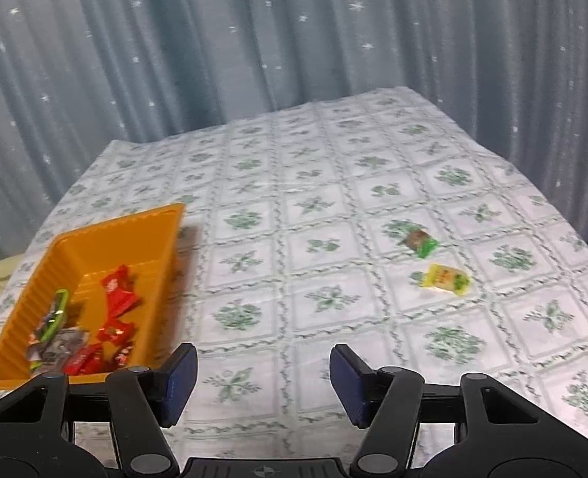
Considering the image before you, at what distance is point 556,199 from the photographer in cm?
119.9

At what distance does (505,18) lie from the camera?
76.3cm

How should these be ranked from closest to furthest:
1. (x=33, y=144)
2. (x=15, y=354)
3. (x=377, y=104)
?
(x=15, y=354) → (x=377, y=104) → (x=33, y=144)

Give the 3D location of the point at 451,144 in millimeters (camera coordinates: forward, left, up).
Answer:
(583, -257, 154)

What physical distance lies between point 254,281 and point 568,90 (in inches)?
47.50

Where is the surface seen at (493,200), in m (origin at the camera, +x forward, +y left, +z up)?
(0.465, -0.266, 0.054)

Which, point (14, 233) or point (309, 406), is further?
point (14, 233)

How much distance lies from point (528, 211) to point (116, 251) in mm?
556

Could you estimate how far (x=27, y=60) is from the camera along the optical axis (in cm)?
76.7

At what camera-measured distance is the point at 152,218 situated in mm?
487

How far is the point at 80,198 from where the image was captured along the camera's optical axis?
0.743 metres

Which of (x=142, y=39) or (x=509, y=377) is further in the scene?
(x=142, y=39)

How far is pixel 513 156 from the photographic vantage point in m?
0.984

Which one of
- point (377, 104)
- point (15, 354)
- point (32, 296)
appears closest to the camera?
point (15, 354)

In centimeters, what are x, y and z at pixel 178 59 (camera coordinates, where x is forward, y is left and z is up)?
(89.1, 28.9, 46.6)

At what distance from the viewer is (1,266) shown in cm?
101.8

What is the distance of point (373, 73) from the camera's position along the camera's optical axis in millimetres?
885

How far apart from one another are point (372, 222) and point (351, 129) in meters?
0.303

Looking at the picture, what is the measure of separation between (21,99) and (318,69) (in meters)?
0.817

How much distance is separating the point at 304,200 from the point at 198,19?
0.551m

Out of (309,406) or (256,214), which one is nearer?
(309,406)

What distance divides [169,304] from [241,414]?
0.181 metres

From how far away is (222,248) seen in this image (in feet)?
1.641
